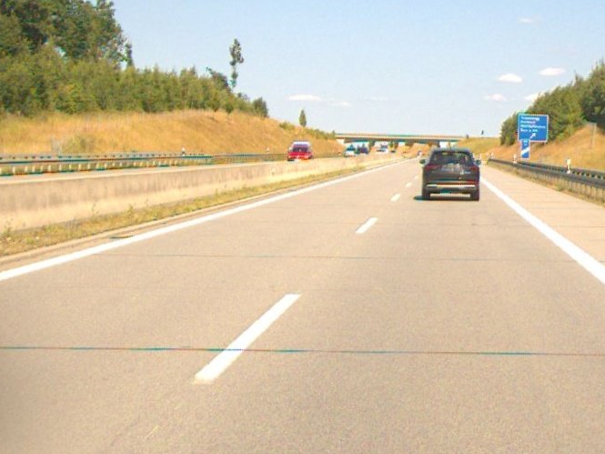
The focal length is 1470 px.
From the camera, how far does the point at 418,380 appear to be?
394 inches

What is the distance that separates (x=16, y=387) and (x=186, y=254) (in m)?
11.8

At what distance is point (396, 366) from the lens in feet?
34.7

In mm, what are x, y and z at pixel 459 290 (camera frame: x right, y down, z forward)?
(1732, 678, 16202)

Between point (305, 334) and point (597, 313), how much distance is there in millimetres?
3140

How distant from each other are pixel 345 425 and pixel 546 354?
325 centimetres

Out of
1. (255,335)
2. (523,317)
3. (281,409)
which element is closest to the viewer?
(281,409)

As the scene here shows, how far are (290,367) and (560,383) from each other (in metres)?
1.99

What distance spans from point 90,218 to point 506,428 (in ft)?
70.1

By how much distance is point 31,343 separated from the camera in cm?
1189

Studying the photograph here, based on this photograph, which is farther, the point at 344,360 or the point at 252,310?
the point at 252,310

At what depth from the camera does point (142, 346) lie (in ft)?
38.5

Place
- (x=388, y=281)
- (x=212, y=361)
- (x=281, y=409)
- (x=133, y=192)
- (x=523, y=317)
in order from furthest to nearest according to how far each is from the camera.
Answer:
(x=133, y=192) → (x=388, y=281) → (x=523, y=317) → (x=212, y=361) → (x=281, y=409)

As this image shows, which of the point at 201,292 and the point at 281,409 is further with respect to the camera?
the point at 201,292

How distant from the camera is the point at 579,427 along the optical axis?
8.19m

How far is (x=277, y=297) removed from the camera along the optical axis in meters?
15.5

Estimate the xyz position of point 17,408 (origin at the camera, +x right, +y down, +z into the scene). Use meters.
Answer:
(-1.67, 1.02, 9.08)

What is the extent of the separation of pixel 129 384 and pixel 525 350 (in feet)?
10.5

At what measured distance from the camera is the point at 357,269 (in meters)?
18.9

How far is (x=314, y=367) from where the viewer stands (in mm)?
10532

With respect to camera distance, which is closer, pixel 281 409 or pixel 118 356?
pixel 281 409

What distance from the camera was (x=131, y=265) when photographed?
19469 millimetres

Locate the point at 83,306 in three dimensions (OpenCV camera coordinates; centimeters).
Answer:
(-210, 72, 1470)
